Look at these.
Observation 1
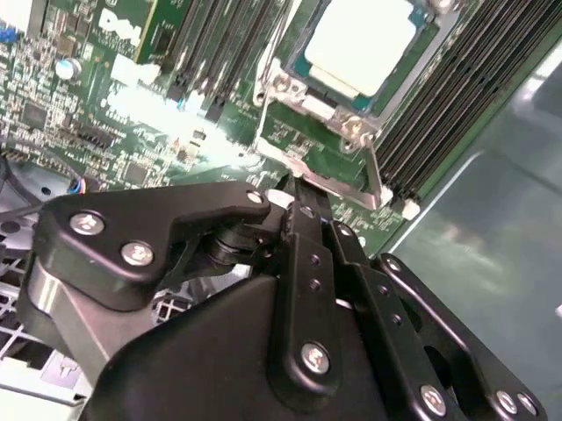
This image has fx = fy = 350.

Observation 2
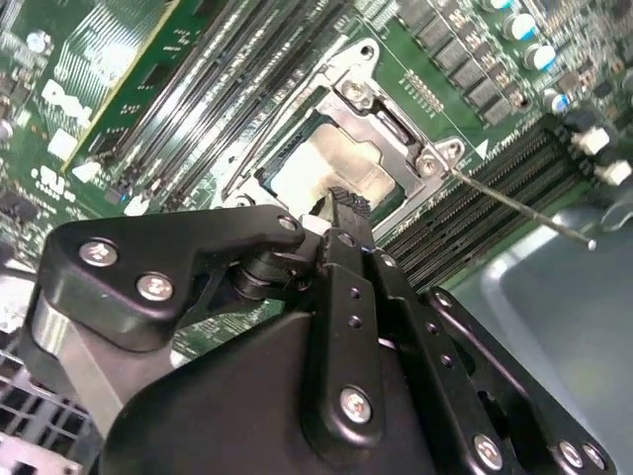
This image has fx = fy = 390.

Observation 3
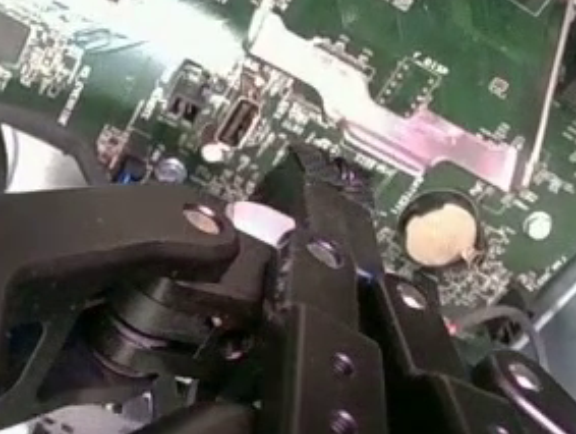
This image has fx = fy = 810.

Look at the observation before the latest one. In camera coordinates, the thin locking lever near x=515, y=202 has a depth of 17.8 centimetres.
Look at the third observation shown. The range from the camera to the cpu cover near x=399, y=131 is 20.9 centimetres.
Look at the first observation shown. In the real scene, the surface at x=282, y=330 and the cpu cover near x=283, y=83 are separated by 14.0 centimetres, point to point.
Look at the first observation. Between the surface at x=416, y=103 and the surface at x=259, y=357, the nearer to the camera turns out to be the surface at x=259, y=357.
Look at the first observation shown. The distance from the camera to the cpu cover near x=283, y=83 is 17.6 centimetres.
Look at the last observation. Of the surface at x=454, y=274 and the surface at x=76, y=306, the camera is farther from the surface at x=454, y=274.
